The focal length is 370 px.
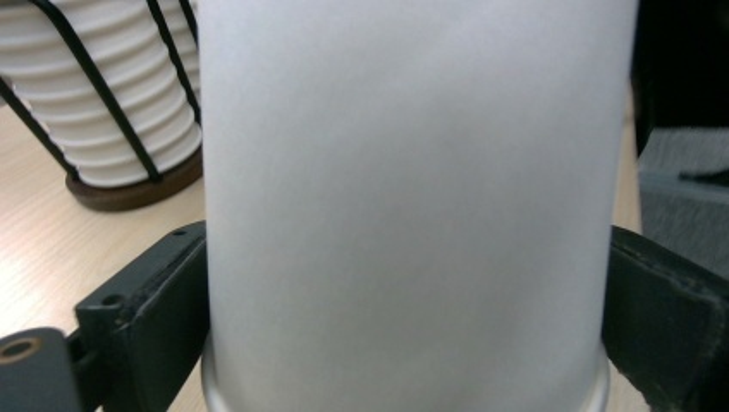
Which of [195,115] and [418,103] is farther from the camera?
[195,115]

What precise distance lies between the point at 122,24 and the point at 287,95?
21.0cm

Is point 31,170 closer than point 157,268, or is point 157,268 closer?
point 157,268

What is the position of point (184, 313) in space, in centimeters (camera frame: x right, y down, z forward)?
(-3.4, 2.0, 7.0)

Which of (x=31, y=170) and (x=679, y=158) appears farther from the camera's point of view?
(x=679, y=158)

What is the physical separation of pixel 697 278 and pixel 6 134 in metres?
0.501

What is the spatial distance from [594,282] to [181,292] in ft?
0.238

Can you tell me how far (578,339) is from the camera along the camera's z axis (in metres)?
0.060

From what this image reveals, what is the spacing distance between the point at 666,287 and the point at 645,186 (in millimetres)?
1150

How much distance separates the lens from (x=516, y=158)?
1.99 inches

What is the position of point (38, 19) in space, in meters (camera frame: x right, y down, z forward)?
(-0.155, -0.089, 0.177)

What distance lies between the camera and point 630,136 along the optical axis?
0.240m

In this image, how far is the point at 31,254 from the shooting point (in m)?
0.223

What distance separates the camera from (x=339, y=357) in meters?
0.056

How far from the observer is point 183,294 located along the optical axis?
70 millimetres

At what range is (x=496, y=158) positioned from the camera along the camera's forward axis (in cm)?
5.0

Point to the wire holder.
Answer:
(104, 110)

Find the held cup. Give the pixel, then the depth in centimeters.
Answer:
(413, 198), 5.0 centimeters

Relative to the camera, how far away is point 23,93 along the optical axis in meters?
0.205
